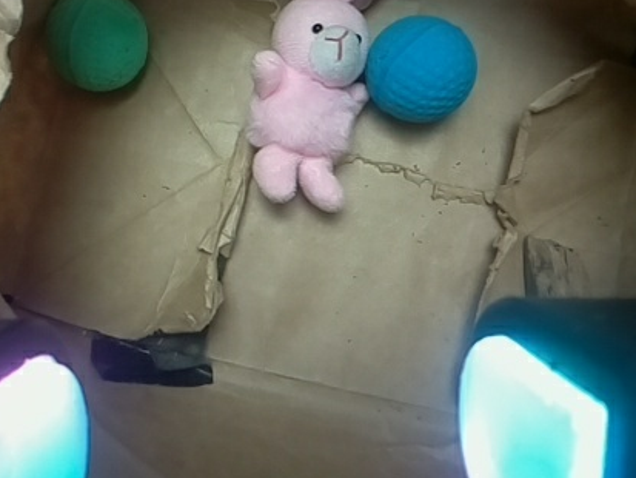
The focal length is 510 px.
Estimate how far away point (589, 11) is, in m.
0.20
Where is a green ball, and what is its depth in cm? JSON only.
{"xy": [96, 30], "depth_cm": 19.7}
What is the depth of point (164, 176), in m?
0.22
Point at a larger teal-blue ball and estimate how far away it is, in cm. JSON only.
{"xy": [421, 68], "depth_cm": 18.3}
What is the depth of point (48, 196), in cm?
22.3
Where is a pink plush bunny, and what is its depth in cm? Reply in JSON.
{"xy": [308, 99], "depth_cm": 18.6}
